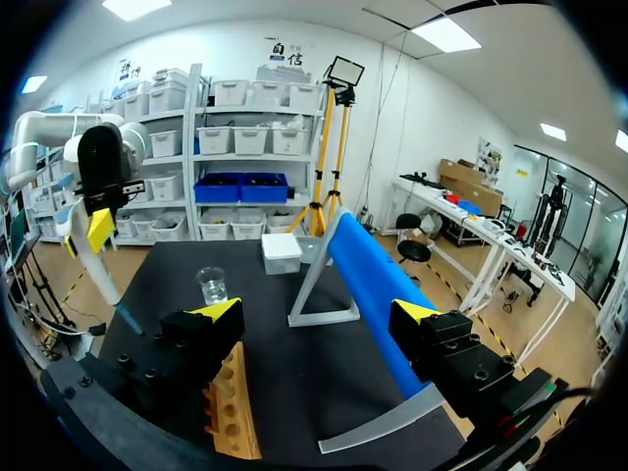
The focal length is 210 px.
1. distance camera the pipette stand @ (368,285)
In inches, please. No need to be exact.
around 9 in
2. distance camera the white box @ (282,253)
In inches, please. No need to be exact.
around 22 in
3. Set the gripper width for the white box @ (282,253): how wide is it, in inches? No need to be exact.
around 4 in
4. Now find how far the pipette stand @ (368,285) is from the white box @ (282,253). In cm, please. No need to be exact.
around 38 cm
